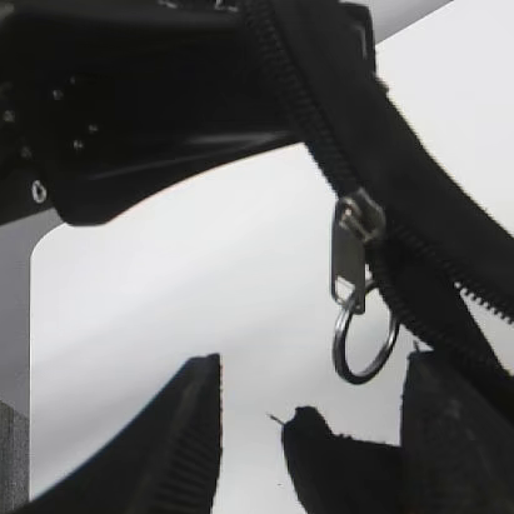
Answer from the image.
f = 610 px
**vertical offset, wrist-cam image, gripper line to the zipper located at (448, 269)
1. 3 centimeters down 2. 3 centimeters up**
2

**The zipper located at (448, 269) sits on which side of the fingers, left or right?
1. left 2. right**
2

